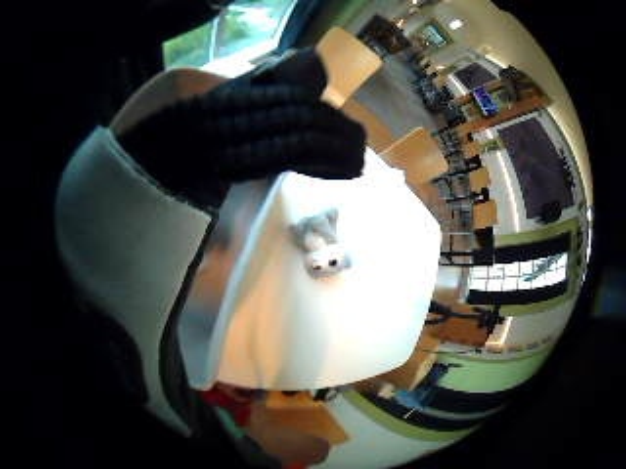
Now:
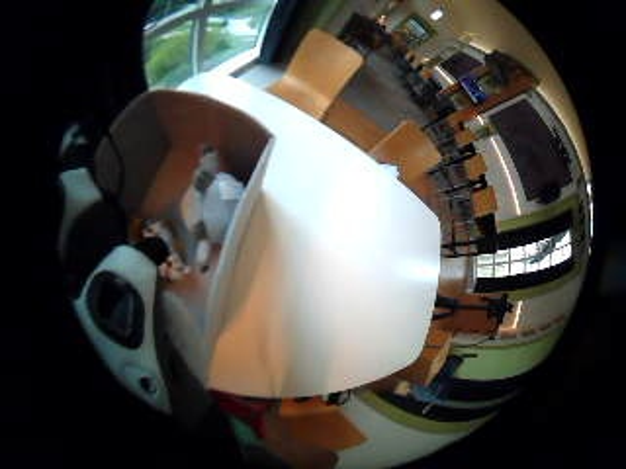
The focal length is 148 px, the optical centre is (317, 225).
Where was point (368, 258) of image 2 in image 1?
[371, 259]
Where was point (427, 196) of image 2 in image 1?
[431, 203]
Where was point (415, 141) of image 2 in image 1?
[424, 147]
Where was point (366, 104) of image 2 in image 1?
[378, 106]
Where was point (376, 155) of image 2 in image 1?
[386, 158]
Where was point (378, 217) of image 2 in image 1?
[384, 220]
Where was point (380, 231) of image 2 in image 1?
[384, 233]
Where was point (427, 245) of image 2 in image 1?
[427, 251]
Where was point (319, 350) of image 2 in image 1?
[316, 346]
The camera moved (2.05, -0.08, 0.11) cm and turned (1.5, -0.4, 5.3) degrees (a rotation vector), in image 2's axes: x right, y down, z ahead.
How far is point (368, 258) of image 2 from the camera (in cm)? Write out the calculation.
In image 1: (371, 259)
Lens distortion: small
With the camera's turn undone = (371, 259) rotated by (-1.5, 0.4, -5.3) degrees = (376, 258)
Disparity in x = 376 - 368 = 8 px, too small to triangulate
Estimated depth: about 38.4 cm
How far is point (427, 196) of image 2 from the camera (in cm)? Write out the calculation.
In image 1: (431, 203)
Lens distortion: too large to triangulate
Estimated depth: about 181.6 cm
